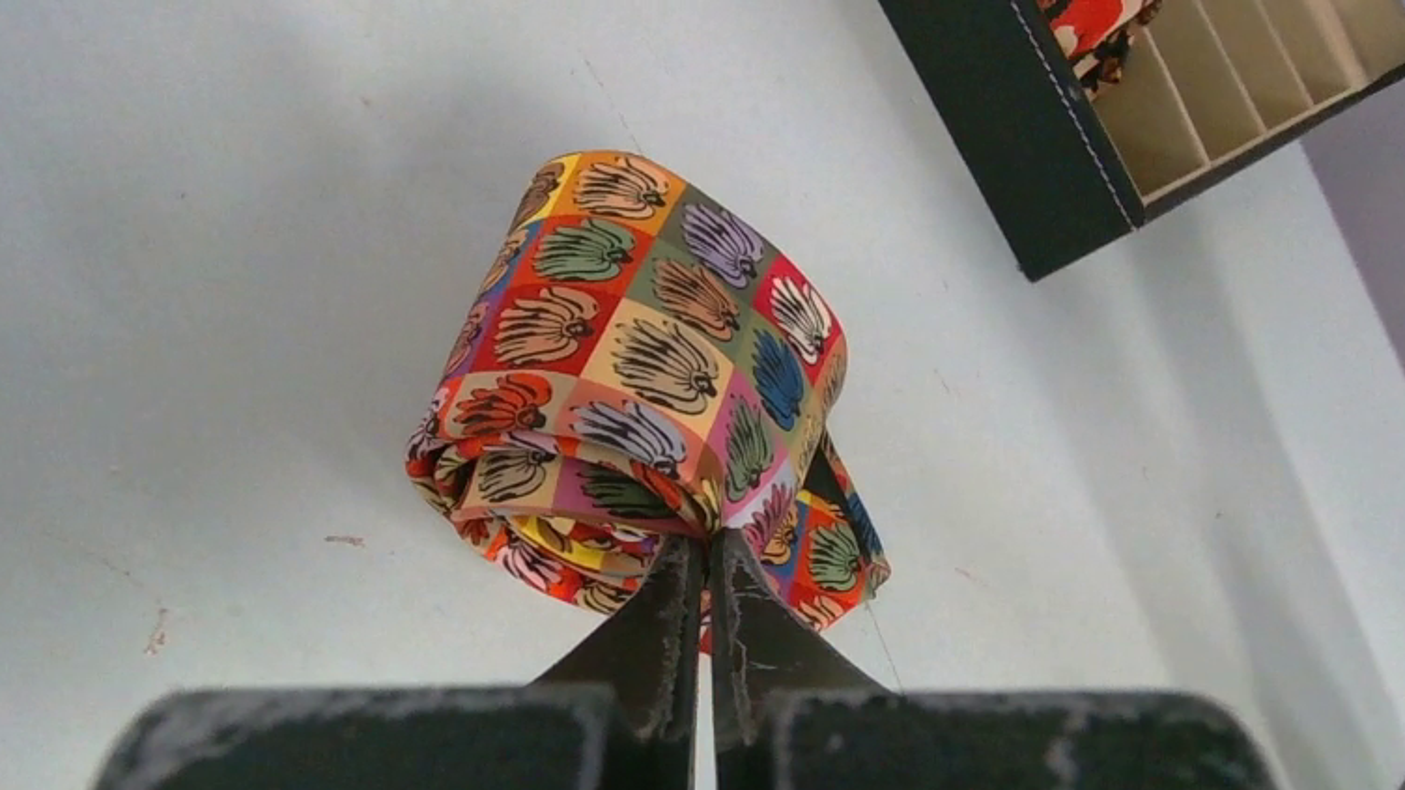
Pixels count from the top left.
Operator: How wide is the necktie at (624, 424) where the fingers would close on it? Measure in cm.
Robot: 8.6 cm.
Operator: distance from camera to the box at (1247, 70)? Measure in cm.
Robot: 36.8 cm.
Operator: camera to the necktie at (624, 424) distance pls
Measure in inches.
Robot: 5.0 in.
